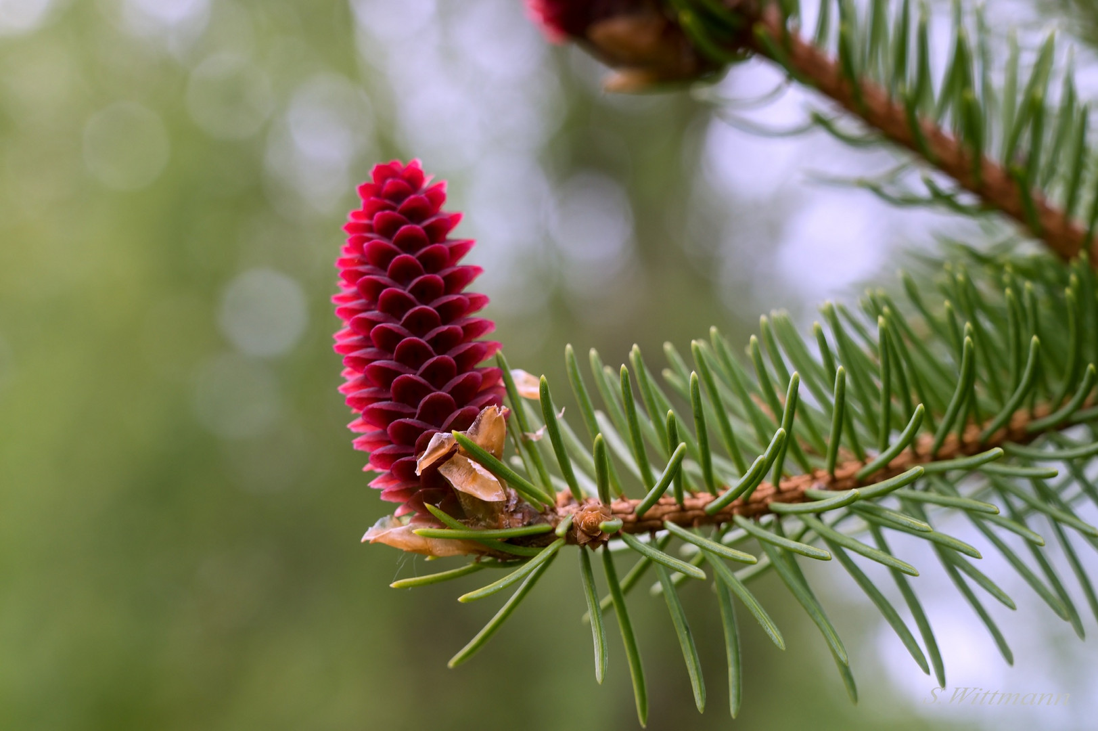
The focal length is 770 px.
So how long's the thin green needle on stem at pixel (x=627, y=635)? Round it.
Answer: 2 centimetres.
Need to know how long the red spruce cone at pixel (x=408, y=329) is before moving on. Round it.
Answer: 4 centimetres.
